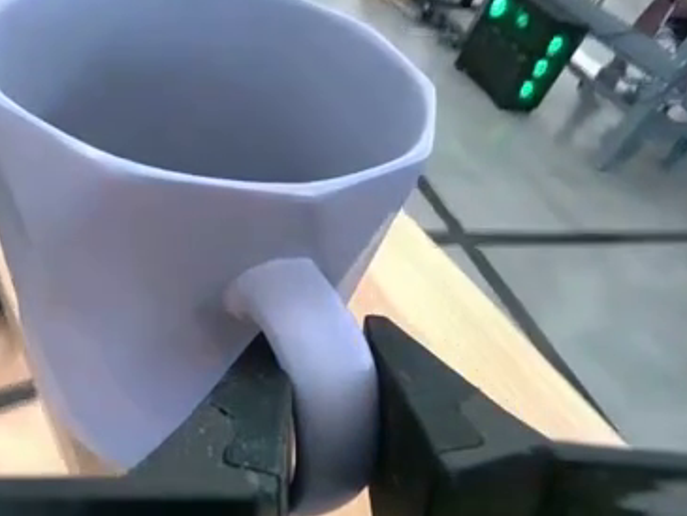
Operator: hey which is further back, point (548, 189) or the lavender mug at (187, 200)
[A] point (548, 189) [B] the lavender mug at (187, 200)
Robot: [A] point (548, 189)
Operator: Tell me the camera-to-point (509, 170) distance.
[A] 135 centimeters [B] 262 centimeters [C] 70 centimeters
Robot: [B] 262 centimeters
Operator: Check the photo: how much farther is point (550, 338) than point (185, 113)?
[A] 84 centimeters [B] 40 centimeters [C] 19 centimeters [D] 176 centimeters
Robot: [D] 176 centimeters
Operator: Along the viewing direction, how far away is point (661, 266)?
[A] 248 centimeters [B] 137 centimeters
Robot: [A] 248 centimeters
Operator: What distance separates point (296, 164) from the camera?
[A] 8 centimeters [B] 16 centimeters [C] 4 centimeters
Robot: [B] 16 centimeters
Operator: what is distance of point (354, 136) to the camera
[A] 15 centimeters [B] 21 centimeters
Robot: [A] 15 centimeters
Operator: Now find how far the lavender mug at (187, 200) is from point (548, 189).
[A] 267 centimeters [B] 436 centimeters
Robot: [A] 267 centimeters
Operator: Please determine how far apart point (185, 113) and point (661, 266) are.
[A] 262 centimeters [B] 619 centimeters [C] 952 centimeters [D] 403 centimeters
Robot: [A] 262 centimeters
